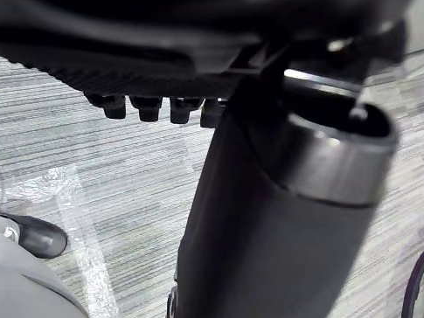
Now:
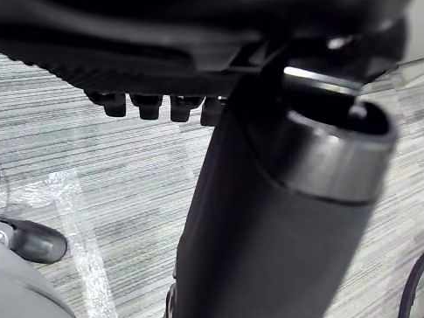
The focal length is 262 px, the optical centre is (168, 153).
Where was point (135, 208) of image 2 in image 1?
[136, 203]
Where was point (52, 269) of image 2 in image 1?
[52, 264]
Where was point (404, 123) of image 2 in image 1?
[406, 116]
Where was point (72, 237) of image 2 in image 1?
[72, 232]
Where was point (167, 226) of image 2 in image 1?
[167, 221]
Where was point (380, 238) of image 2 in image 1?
[383, 232]
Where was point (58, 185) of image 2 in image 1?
[57, 181]
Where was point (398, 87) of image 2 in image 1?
[399, 80]
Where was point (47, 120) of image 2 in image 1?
[46, 115]
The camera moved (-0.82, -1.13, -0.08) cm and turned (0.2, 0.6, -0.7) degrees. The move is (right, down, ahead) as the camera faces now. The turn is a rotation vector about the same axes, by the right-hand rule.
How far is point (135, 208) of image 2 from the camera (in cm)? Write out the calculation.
Match in image 1: (136, 203)
Lens distortion: small
With the camera's turn undone = (136, 203) rotated by (-0.2, -0.6, 0.7) degrees = (133, 204)
Shift in y = 204 − 208 = -4 px, too small to triangulate
Depth ≈ 63.2 cm
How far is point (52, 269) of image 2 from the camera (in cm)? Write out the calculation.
Match in image 1: (52, 264)
Lens distortion: small
With the camera's turn undone = (52, 264) rotated by (-0.2, -0.6, 0.7) degrees = (47, 264)
Shift in x = 47 − 52 = -5 px, too small to triangulate
Depth ≈ 55.7 cm
